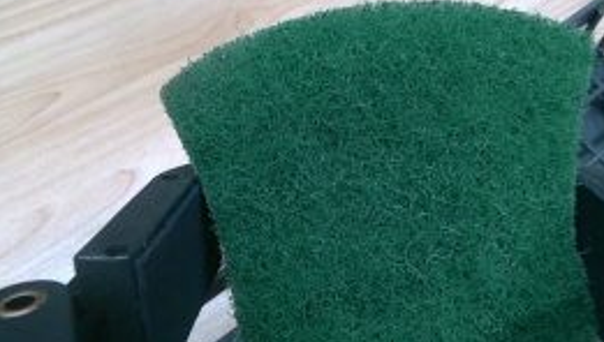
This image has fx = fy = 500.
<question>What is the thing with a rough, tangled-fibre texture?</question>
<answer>A scouring pad</answer>
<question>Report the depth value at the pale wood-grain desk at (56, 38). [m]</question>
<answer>approx. 0.283 metres</answer>
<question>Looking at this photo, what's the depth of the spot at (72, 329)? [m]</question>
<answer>approx. 0.063 metres</answer>
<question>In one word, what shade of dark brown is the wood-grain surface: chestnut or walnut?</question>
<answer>Neither—it's pale.</answer>
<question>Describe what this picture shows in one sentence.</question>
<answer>A green, fibrous scouring pad is held up close between black gripper parts above a pale wood-grain surface.</answer>
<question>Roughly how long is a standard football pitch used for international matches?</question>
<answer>About 100 to 110 metres</answer>
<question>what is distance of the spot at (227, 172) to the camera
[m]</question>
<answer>approx. 0.074 metres</answer>
